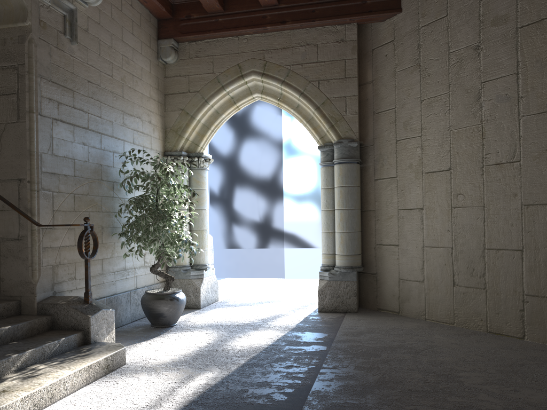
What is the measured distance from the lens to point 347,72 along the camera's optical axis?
481cm

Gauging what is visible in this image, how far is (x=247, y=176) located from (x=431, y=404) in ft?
16.6

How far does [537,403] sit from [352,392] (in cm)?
90

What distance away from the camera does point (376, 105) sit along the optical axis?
487 centimetres

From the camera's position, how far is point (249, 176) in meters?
7.00

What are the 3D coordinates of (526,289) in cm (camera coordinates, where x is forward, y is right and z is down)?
(357, 191, 47)

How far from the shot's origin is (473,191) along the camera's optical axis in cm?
394

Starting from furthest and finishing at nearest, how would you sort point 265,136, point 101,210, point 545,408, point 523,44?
point 265,136 > point 101,210 > point 523,44 > point 545,408

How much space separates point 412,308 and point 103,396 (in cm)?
298

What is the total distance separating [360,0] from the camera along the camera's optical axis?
464 cm

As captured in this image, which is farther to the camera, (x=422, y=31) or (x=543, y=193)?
(x=422, y=31)

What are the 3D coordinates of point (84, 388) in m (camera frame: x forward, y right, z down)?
(2.66, -1.06, 0.91)

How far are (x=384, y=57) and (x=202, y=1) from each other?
1.91 m

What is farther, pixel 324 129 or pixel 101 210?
pixel 324 129

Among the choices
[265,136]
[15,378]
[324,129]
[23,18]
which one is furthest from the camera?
[265,136]

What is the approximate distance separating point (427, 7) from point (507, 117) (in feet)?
4.49

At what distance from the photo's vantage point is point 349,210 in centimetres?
479

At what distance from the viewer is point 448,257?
4.15m

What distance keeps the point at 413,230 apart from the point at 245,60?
251cm

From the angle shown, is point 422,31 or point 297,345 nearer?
point 297,345

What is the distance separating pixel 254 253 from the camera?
1139cm

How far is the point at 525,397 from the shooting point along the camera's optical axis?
7.90 feet

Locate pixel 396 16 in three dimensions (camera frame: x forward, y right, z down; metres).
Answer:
(4.61, 1.20, -2.05)
